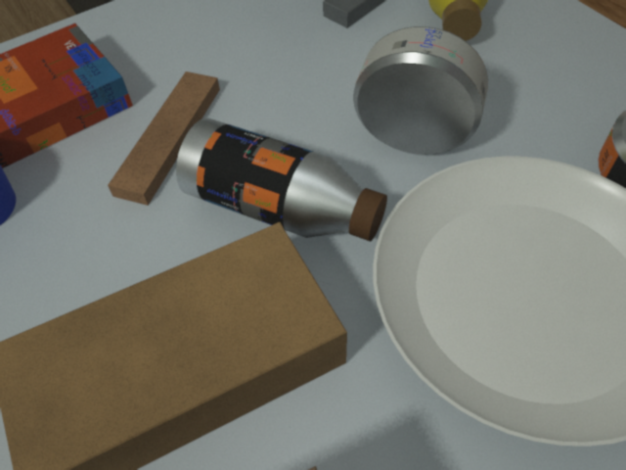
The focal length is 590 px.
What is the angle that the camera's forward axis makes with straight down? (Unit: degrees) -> around 36 deg
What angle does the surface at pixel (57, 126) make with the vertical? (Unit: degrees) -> around 0 deg
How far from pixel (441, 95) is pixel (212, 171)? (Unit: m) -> around 0.15 metres
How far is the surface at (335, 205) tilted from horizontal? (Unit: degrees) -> around 47 deg
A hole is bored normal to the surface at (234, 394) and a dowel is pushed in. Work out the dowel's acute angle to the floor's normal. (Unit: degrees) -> around 89 deg
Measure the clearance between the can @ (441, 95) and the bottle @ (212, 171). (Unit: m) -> around 0.05 metres
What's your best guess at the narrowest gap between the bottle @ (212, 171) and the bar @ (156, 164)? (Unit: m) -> around 0.03 metres
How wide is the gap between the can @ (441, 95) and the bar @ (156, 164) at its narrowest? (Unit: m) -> around 0.12 metres
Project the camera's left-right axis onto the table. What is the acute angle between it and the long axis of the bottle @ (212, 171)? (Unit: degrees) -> around 25 deg
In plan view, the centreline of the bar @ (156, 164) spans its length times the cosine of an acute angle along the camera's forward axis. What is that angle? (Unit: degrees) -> around 21 deg
